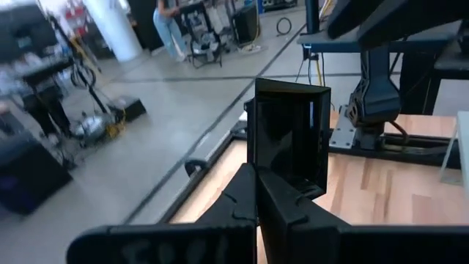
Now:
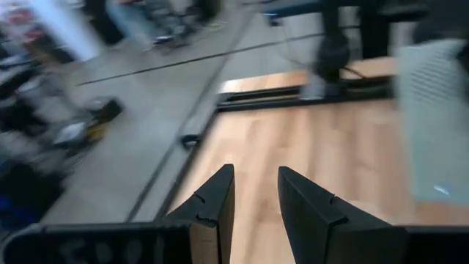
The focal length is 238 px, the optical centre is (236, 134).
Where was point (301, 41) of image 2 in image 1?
[333, 78]
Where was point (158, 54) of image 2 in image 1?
[189, 66]
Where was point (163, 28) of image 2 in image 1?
[198, 43]
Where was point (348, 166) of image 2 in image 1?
hidden
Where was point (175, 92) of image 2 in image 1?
[197, 105]
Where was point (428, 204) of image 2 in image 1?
out of view
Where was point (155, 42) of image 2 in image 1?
[189, 55]
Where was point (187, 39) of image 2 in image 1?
[220, 57]
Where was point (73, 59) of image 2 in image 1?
[110, 58]
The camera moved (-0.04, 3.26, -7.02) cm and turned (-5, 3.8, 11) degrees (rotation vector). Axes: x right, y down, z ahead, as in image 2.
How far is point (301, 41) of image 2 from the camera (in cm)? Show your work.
Same point in image 1: (333, 78)
Lens distortion: small
With the camera's turn undone = (333, 78) rotated by (5, -3.8, -11) degrees = (303, 41)
Parallax in x = 303 − 301 = 2 px, too small to triangulate
Estimated depth ≈ 279.1 cm
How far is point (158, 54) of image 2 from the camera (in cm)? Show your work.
Same point in image 1: (189, 66)
Lens distortion: small
With the camera's turn undone = (189, 66) rotated by (5, -3.8, -11) degrees = (156, 54)
Parallax in x = 156 − 158 = -2 px, too small to triangulate
Estimated depth ≈ 437.9 cm
